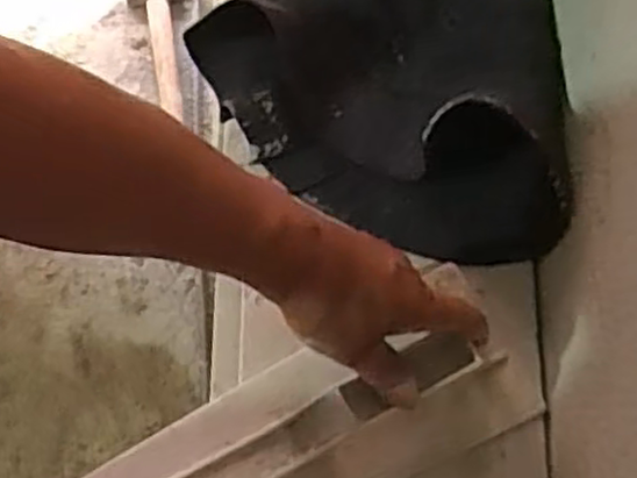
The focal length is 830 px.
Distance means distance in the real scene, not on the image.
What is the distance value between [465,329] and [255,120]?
21.8cm

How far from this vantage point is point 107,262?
4.063 feet

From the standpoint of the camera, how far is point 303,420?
513mm

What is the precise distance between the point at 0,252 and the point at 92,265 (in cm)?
14.0

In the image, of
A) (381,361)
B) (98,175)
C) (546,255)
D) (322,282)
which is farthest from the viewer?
(546,255)

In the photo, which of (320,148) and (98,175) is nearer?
(98,175)

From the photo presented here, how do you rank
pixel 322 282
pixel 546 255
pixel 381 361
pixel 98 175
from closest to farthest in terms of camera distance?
pixel 98 175 → pixel 322 282 → pixel 381 361 → pixel 546 255

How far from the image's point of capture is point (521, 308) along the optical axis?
22.86 inches

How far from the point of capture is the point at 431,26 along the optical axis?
0.618 metres

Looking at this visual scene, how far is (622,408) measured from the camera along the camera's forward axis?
460mm

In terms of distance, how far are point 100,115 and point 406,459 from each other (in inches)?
12.31

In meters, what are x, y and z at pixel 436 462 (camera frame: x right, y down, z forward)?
(0.074, 0.143, 0.536)

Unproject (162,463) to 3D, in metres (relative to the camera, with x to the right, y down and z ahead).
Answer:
(-0.101, 0.145, 0.520)

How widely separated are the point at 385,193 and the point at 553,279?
0.124m

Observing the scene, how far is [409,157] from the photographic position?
59.2 cm

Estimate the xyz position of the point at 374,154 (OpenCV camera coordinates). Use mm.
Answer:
(38, -59, 597)

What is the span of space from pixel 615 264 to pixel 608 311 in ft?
0.086

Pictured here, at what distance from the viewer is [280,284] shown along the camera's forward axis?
418 mm

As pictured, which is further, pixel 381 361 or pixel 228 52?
pixel 228 52

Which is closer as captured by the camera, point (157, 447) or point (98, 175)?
point (98, 175)

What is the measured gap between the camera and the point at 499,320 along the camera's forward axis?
1.889 feet

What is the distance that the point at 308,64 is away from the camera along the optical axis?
2.007 feet

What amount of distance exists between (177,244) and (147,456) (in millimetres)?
203
